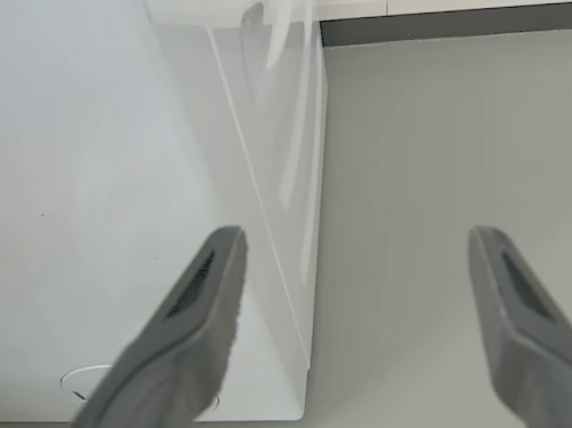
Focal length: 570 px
The distance from the washing machine at column 17, row 90 to the spot at column 15, row 199 is 6.8 centimetres.
The scene depth at the spot at column 329, row 127 is 75.7 centimetres.
The direct distance between the spot at column 416, row 263 and the spot at column 182, row 28 works out to 41.3 centimetres.
